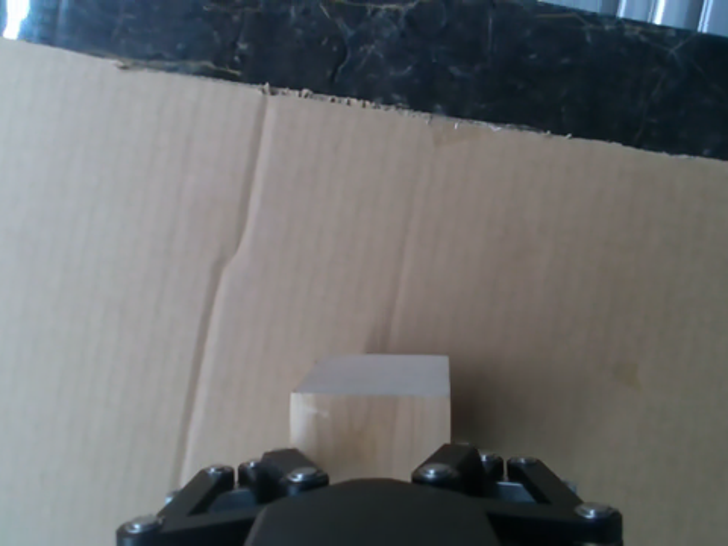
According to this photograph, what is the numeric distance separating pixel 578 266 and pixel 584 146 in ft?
0.185

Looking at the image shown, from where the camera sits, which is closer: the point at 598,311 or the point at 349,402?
the point at 349,402

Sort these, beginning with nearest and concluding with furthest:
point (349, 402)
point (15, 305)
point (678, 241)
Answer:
point (349, 402)
point (678, 241)
point (15, 305)

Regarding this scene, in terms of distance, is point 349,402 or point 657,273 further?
point 657,273

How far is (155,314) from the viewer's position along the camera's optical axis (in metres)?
0.333

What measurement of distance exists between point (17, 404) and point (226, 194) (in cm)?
14.4

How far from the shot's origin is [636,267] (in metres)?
0.317

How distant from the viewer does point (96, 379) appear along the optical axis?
0.336 meters

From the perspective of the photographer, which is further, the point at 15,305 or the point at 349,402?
the point at 15,305

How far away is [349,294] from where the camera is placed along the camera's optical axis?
0.326 meters

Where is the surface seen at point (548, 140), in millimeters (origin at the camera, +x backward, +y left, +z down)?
(-320, -87, -62)

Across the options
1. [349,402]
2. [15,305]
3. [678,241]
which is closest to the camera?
[349,402]

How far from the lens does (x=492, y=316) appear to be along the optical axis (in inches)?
12.65

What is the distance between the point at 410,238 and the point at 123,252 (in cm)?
13.8

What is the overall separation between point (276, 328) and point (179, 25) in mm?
155

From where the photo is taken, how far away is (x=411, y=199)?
0.324 meters

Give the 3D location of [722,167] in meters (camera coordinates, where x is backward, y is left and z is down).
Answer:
(-0.314, -0.166, -0.049)

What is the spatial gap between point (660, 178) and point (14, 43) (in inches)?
12.42

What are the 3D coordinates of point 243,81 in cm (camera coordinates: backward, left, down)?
(-33.4, 5.8, -9.3)

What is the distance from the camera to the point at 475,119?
32.6cm

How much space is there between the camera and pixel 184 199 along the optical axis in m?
0.331

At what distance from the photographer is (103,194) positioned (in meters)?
0.334
